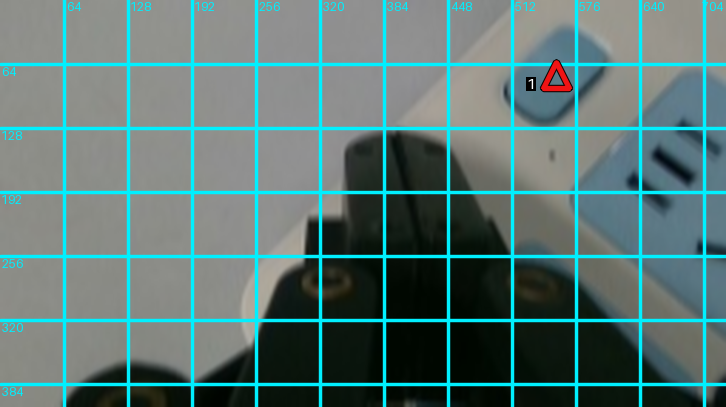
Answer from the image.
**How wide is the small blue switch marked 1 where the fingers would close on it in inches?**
0.5 inches

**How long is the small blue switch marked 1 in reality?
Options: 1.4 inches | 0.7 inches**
0.7 inches

